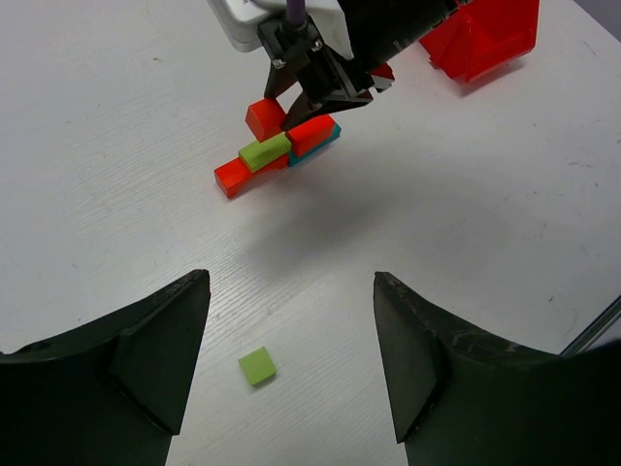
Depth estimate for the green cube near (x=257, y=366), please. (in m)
Looks like 0.336 m.
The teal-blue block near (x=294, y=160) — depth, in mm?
417 mm, roughly.
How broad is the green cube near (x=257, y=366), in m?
0.026 m wide.
